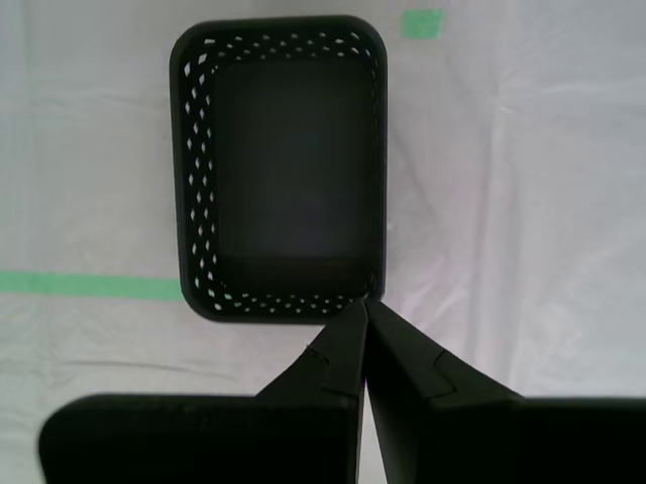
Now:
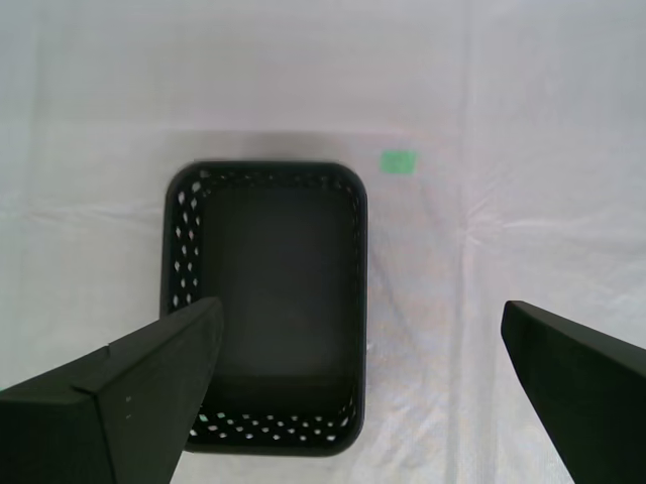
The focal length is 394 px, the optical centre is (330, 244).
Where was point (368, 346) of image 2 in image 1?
[389, 225]
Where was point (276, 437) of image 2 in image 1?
[298, 310]
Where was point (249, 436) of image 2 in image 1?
[272, 310]
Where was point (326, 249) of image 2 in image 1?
[344, 125]
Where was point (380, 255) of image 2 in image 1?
[401, 130]
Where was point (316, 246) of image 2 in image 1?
[333, 123]
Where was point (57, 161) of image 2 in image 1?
[53, 42]
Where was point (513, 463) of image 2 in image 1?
[533, 337]
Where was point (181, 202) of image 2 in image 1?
[187, 74]
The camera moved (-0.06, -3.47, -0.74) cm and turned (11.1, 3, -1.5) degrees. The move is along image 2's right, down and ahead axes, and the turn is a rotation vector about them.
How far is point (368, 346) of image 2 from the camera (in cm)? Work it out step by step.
Match in image 1: (389, 225)
Lens distortion: small
Without the rotation = (389, 225) rotated by (-11.1, -3, 1.5) degrees = (368, 303)
Disparity in y = 303 - 346 = -43 px
Pixels from centre = 303 - 244 = 59 px
Depth = (focal length * move down - pixels from centre * move ahead) / disparity = (394 * (-3.47) - 59 * (-0.74)) / (-43) = (-1367.18 - (-43.66)) / (-43) = -1323.52 / (-43) = 30.8 cm
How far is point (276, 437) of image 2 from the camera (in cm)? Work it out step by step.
Match in image 1: (298, 310)
Lens distortion: small
Without the rotation = (298, 310) rotated by (-11.1, -3, 1.5) degrees = (272, 392)
Disparity in y = 392 - 437 = -45 px
Pixels from centre = 392 - 244 = 148 px
Depth = (focal length * move down - pixels from centre * move ahead) / disparity = (394 * (-3.47) - 148 * (-0.74)) / (-45) = (-1367.18 - (-109.52)) / (-45) = -1257.66 / (-45) = 27.9 cm
